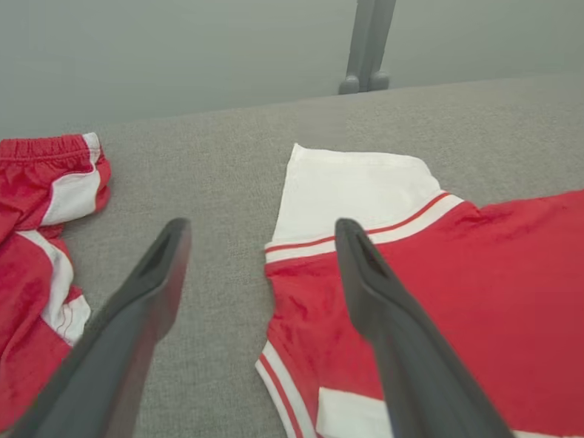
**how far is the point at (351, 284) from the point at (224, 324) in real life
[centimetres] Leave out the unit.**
16

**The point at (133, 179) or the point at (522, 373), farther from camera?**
point at (133, 179)

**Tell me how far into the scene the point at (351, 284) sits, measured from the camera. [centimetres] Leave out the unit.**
9

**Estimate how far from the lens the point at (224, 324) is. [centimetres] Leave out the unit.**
23

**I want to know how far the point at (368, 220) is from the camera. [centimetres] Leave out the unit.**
28

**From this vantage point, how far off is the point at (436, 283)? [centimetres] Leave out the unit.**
25

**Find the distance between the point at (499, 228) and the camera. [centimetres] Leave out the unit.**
28

